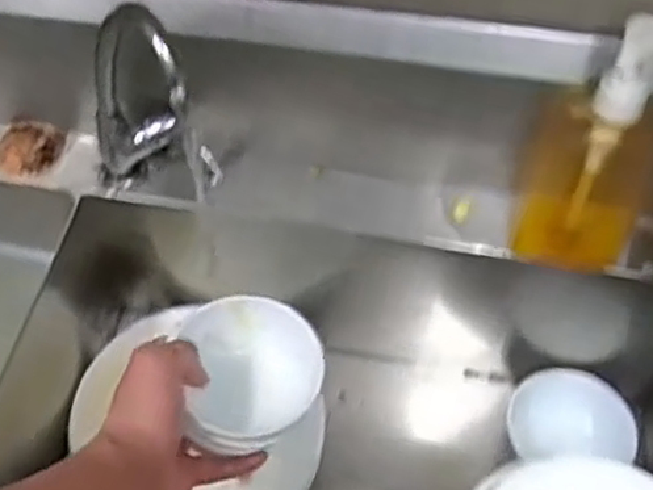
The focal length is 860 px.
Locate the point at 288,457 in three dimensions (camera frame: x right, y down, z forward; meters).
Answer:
(-0.035, 0.190, 0.776)

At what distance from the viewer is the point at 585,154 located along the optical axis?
0.66m

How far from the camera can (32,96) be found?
79.0cm

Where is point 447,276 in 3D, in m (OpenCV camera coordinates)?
(0.122, 0.032, 0.902)

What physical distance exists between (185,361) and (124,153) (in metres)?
0.23

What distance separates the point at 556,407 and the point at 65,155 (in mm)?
509

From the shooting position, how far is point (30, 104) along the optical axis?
31.35 inches

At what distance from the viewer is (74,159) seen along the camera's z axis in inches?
30.13

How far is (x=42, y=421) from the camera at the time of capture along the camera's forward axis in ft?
2.53

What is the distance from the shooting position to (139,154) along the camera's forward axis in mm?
740

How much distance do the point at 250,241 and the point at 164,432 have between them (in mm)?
415

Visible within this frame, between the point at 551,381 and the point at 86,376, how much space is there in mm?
440

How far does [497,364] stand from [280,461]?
25.8 cm

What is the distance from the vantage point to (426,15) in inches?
26.10

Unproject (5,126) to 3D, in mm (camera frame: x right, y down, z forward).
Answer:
(-305, -113, 793)

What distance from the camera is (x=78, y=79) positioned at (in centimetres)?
78.0

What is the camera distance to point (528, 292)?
0.85 meters
